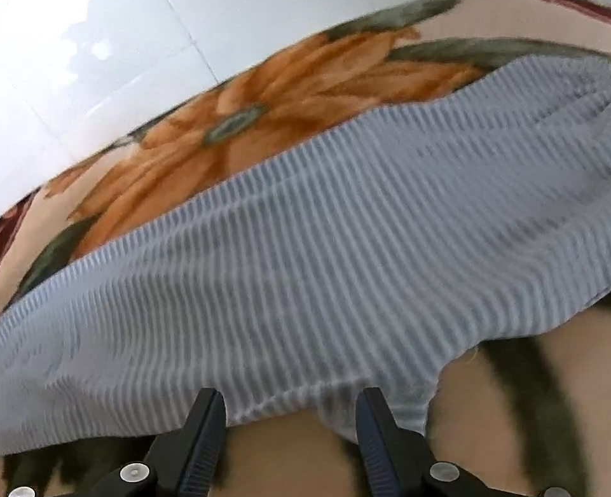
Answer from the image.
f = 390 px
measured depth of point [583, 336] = 0.14 metres.
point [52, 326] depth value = 0.26 metres.
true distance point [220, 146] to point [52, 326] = 0.23 metres.
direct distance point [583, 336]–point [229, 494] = 0.17 metres.
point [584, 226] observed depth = 0.15 metres.
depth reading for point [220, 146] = 0.38 metres.
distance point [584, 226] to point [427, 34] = 0.35 metres.
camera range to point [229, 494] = 0.15 metres.
